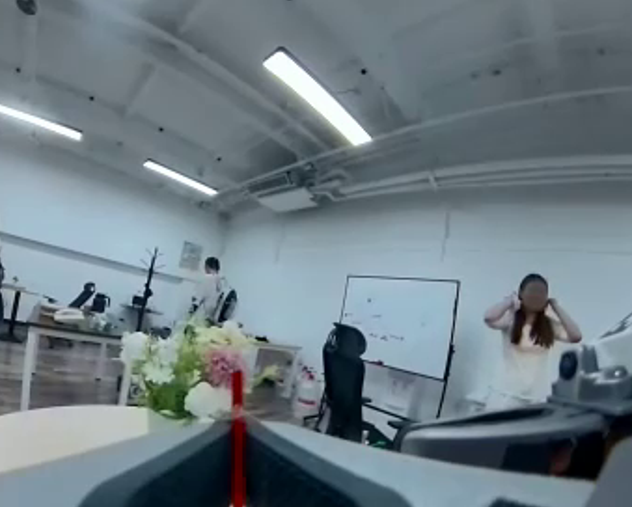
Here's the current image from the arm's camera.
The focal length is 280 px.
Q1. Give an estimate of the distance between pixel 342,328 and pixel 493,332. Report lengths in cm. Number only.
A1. 189.9

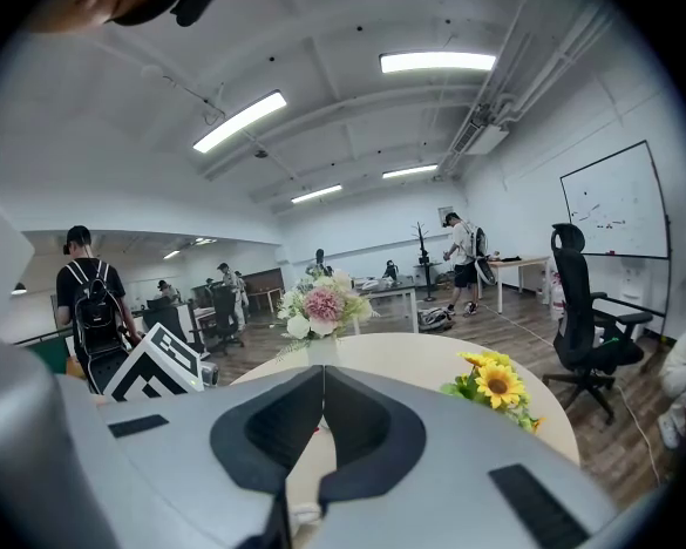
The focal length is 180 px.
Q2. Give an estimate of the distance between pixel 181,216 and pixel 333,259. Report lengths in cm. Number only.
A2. 367.5

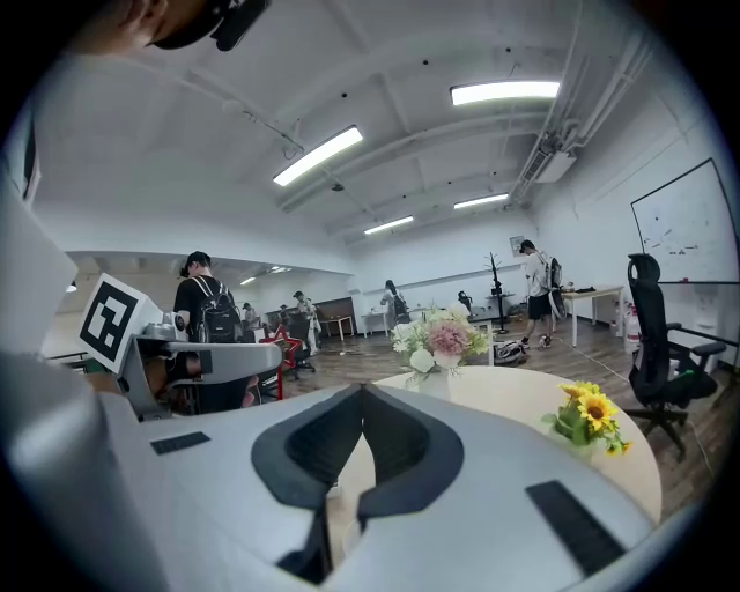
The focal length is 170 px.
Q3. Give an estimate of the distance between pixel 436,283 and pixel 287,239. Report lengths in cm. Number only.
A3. 380.5

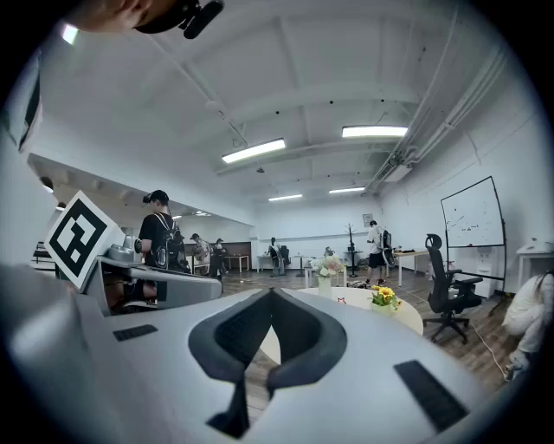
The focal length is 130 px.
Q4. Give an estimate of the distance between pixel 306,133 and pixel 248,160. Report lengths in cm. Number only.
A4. 159.5

